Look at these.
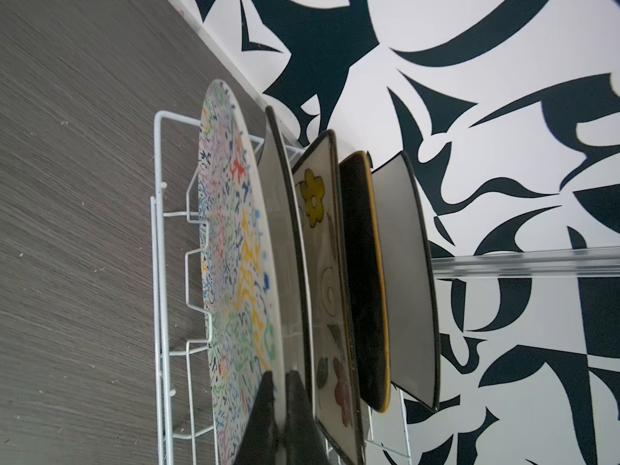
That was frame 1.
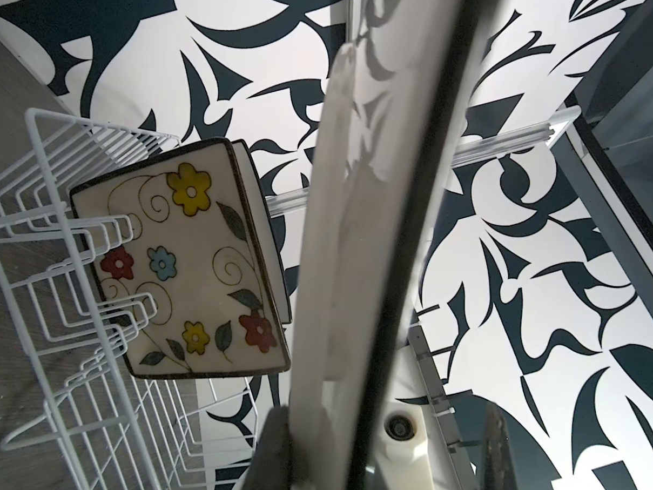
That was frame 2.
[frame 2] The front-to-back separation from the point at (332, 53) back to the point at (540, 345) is 222 millimetres.
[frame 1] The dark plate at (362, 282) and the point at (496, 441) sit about 442 millimetres from each other.
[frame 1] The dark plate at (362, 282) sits 226 millimetres from the camera.
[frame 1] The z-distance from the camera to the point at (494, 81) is 351 millimetres.
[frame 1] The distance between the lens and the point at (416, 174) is 494 millimetres.
